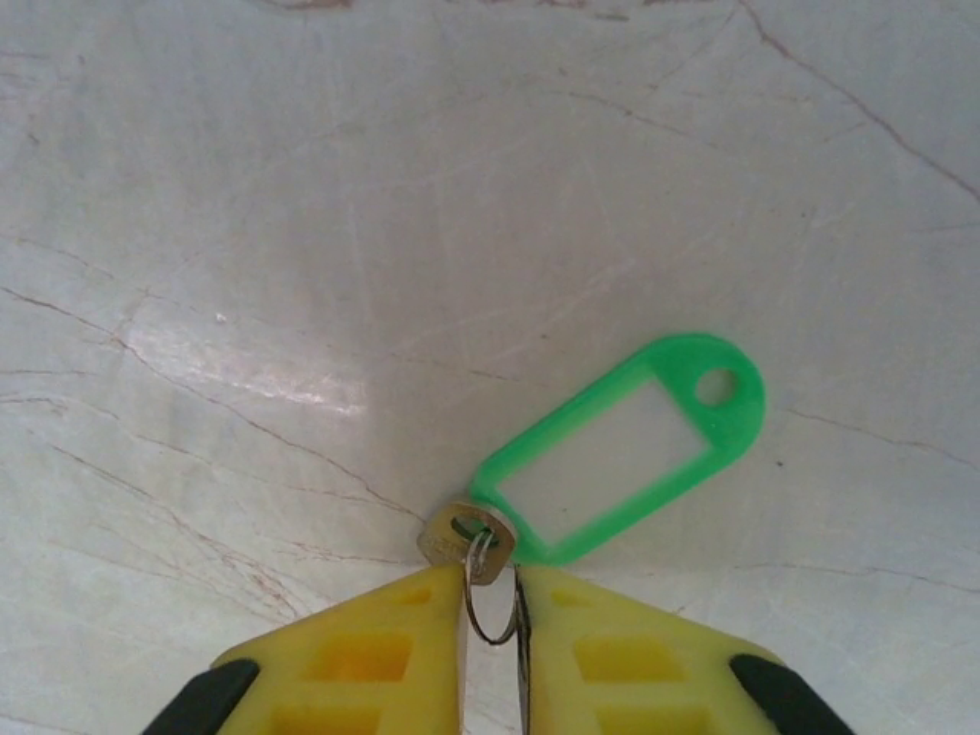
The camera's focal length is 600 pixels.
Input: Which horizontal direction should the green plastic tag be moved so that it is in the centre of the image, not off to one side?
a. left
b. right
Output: a
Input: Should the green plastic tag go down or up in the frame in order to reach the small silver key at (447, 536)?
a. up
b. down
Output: b
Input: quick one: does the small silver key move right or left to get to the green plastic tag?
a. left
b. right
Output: b
